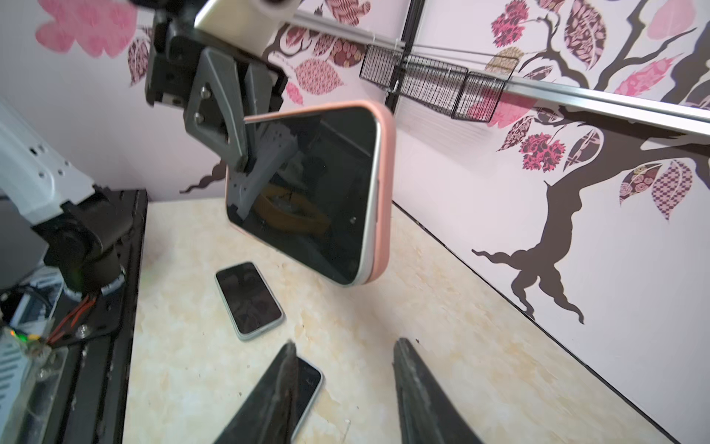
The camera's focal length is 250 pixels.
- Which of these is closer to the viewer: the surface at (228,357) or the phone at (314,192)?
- the phone at (314,192)
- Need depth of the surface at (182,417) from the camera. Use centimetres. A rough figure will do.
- 29 cm
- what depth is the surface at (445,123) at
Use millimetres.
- 738 mm
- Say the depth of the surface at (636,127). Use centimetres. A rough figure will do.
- 43 cm
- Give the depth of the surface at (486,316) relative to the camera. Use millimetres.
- 536 mm
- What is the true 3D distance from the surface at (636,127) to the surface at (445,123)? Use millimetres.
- 389 mm
